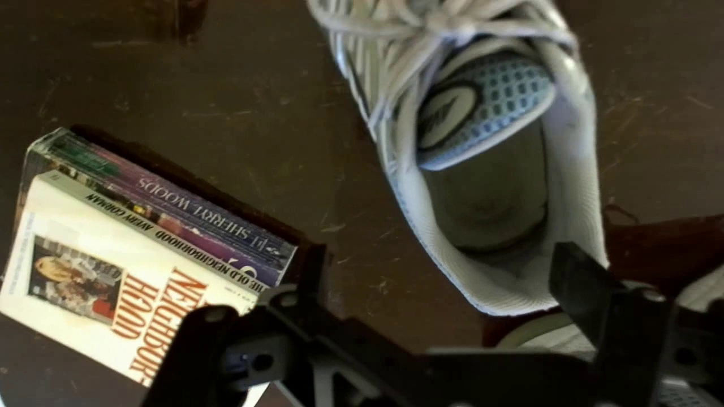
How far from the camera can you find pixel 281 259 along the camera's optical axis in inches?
10.45

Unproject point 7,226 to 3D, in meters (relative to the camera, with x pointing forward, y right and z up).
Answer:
(0.313, -0.269, -0.015)

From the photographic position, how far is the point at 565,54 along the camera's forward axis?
0.408 feet

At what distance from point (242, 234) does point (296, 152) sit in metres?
0.06

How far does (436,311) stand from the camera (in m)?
0.29

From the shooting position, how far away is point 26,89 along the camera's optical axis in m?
0.27

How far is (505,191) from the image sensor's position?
23.5cm

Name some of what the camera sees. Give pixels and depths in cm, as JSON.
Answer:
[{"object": "books", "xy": [85, 243], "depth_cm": 24.7}, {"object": "shoe", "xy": [487, 107], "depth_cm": 12.8}]

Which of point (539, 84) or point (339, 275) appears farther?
point (339, 275)

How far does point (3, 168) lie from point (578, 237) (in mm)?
366

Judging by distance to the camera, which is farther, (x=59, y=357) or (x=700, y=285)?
(x=59, y=357)

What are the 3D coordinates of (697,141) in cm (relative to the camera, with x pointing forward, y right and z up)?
(22.8, 18.2, 3.6)

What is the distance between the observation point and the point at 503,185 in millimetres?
234

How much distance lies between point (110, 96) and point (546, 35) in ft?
0.84

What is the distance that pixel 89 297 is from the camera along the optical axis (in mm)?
259

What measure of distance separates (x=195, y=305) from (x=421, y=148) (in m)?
0.18

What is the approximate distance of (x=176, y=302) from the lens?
0.828 ft

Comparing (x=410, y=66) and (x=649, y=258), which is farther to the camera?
(x=649, y=258)
